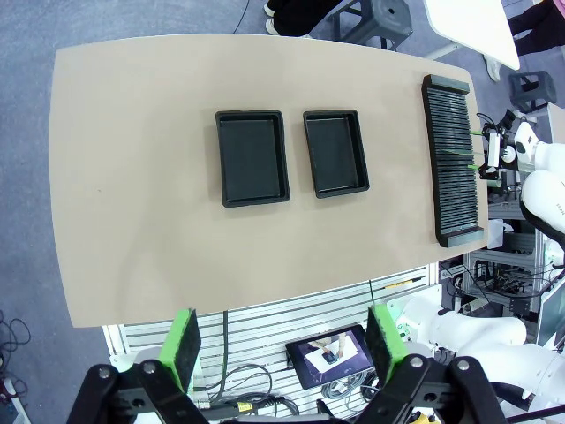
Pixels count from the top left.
From the camera's point of view, is the spot at pixel (35, 304) more than 200 cm away?

no

Need depth of the spot at pixel (204, 345) from the camera.

76.5 cm

Let me know the depth of the spot at pixel (77, 198).

53.6 cm

What's the depth to the spot at pixel (239, 170)?

64.1 cm

What's the spatial distance between the spot at pixel (77, 198) and the spot at pixel (521, 128)?

96.5 cm

